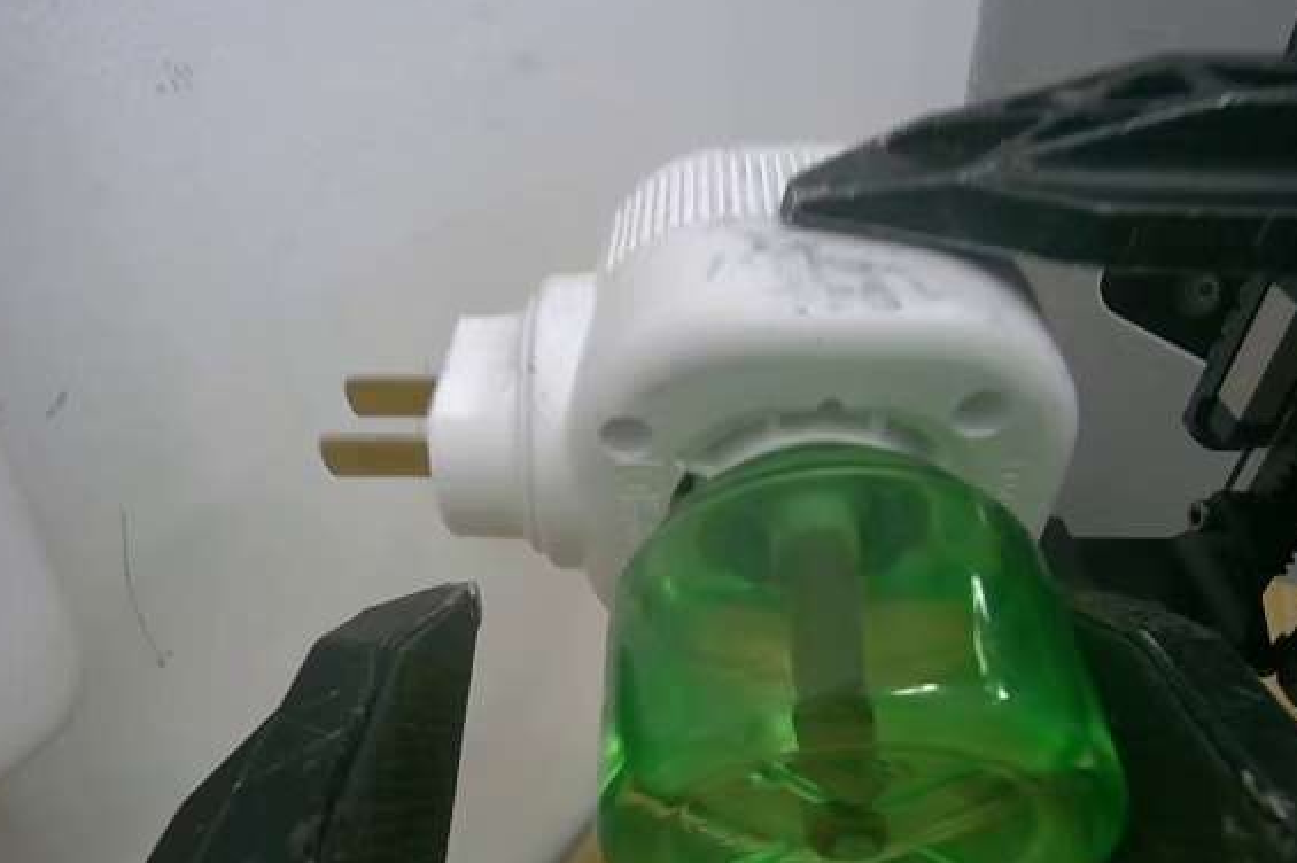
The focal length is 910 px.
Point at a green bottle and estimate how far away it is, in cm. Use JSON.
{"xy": [861, 756], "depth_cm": 6.9}
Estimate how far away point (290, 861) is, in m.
0.059
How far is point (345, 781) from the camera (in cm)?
6.4
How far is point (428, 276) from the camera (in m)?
0.213
